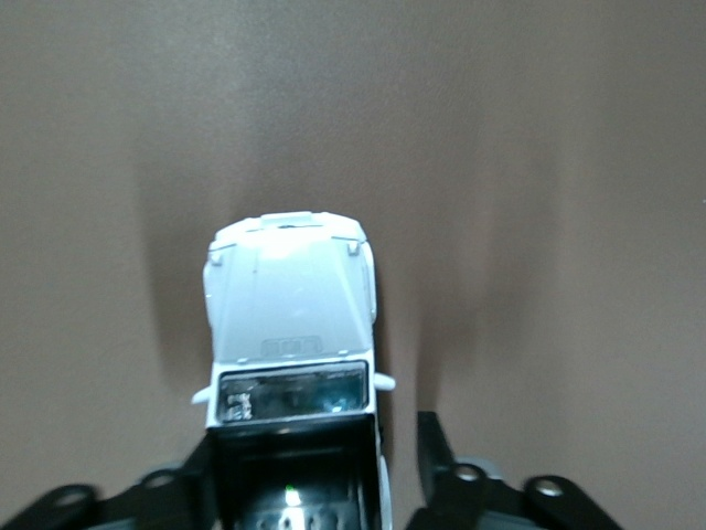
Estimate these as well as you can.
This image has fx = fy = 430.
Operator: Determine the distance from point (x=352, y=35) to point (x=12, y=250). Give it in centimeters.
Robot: 13.3
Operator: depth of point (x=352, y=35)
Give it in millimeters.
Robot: 138
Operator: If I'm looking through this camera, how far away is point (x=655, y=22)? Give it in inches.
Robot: 5.7
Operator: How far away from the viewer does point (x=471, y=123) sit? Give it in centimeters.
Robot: 14.5
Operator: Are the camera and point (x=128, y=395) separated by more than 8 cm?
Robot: yes
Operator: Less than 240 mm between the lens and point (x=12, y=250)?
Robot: yes
